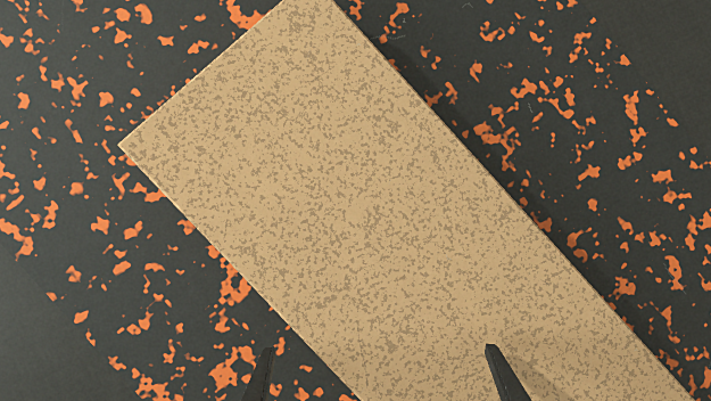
Operator: Estimate the distance from the camera to the box at (380, 226). Use a full sentence.
Robot: The box at (380, 226) appears at a camera distance of 0.160 m.
Operator: What's the distance from my viewpoint to the point at (189, 338)? Use a full sentence.
Robot: Judging by eye, the point at (189, 338) is 0.175 m from the camera.
Operator: What distance is the point at (342, 310) from the camera at? Use a full sentence.
Robot: From the viewpoint of this photo, the point at (342, 310) is 0.158 m away.
Operator: Camera distance of the point at (286, 5)? Use a full sentence.
Robot: The depth of the point at (286, 5) is 0.158 m.
Operator: Would you say the point at (490, 64) or the point at (311, 256) is farther from the camera? Use a full sentence.
Robot: Given the point at (490, 64) and the point at (311, 256), the farther one from the lens is the point at (490, 64).
Operator: What is the Euclidean distance between the point at (189, 338) and the point at (490, 64)? Use a full sentence.
Robot: The distance separating the point at (189, 338) and the point at (490, 64) is roughly 0.147 m.
Operator: How far is it from the point at (342, 310) over to the box at (380, 226)? Use a full sentence.
Robot: Taking depth into account, the point at (342, 310) and the box at (380, 226) are 0.029 m apart.
Operator: Check: the point at (523, 145) nearer than 0.3 m to camera? Return a boolean.
Robot: True
